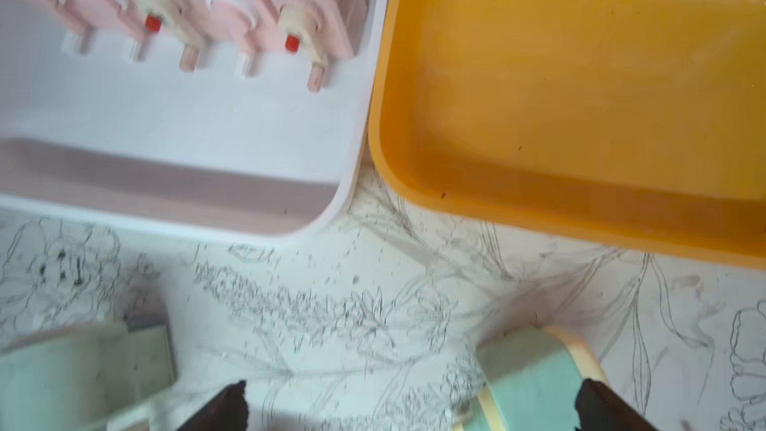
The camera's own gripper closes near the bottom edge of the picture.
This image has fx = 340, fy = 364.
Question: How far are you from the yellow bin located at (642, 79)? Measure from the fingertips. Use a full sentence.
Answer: The yellow bin is located 32.5 centimetres from the end effector's fingertips.

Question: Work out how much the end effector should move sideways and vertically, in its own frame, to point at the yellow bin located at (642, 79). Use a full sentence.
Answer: The sideways and vertical offset from the gripper's axis to the yellow bin located at (642, 79) is 19.7 centimetres to the right and 5.0 centimetres up.

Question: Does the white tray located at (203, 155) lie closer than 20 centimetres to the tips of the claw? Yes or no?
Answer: no

